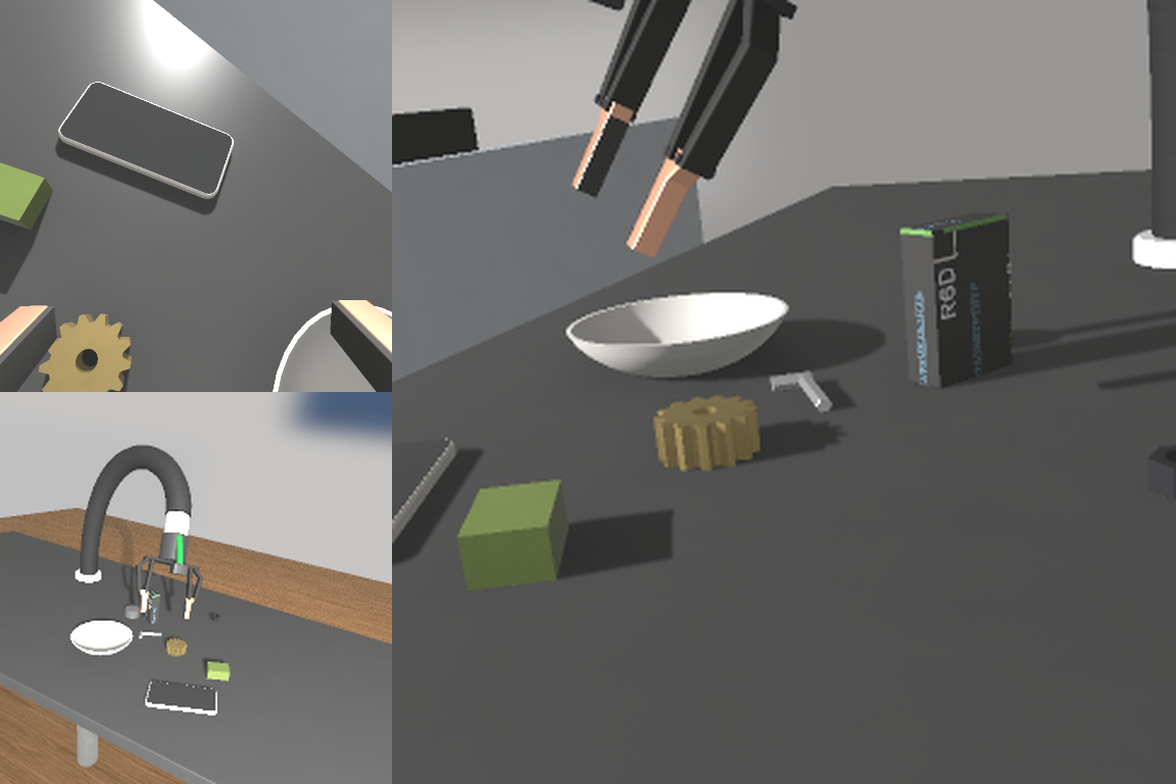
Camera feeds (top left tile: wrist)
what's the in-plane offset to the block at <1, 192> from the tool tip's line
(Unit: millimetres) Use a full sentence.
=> The lateral and vertical move bringing the gripper in line with the block at <1, 192> is 129 mm left and 30 mm up.
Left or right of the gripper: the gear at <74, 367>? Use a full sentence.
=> Relative to the gripper, the gear at <74, 367> is on the left.
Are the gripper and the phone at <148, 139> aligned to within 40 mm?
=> Nope
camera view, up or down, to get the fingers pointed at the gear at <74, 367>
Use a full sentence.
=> Aiming the end effector at the gear at <74, 367> requires, in the camera image, a move down.
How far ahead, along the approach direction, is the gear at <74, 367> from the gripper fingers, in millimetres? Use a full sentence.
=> Projected onto the approach axis, the distance from the fingertips to the gear at <74, 367> comes to 58 mm.
